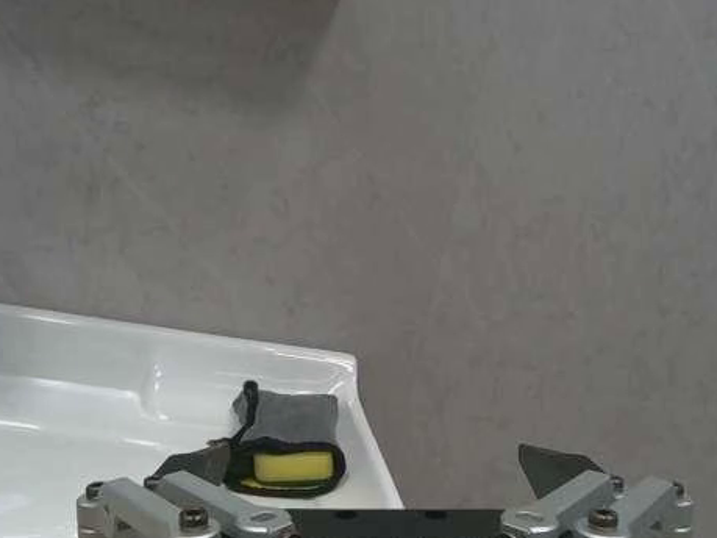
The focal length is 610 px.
### Say the depth of the white ceramic washbasin @ (88, 405). I need it in inches.
about 23.2 in

### Depth estimate for the grey wall @ (478, 172), please. I need it in inches.
about 27.2 in

### hey which is further back, pixel (452, 316) or pixel (110, 125)
pixel (452, 316)

